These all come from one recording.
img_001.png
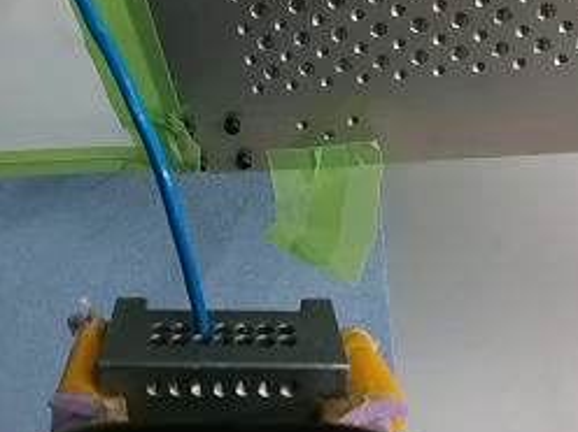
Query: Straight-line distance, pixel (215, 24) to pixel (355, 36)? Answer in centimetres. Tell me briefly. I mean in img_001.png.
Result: The distance is about 7.5 cm.
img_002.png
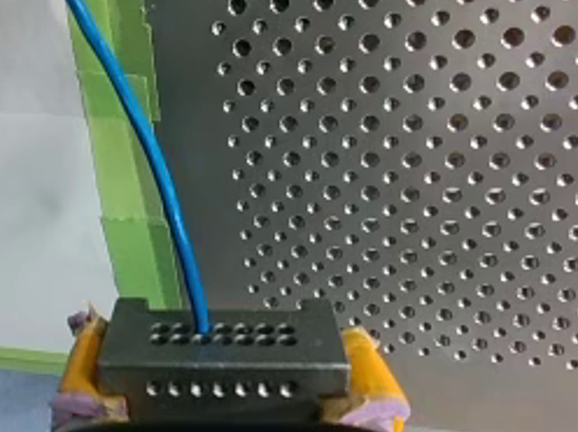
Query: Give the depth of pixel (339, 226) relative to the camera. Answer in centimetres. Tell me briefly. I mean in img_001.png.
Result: 45.4 cm from the camera.
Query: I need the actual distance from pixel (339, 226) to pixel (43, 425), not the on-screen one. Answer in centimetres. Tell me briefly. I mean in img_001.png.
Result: Just about 41.6 cm.
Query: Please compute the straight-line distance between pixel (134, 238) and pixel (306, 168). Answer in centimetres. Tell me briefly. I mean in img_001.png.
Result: The distance is about 21.8 cm.
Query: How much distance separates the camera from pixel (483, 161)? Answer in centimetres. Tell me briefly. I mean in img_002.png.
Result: Close to 35.2 cm.
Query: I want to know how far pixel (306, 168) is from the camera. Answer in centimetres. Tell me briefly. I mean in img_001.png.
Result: Around 45.9 cm.
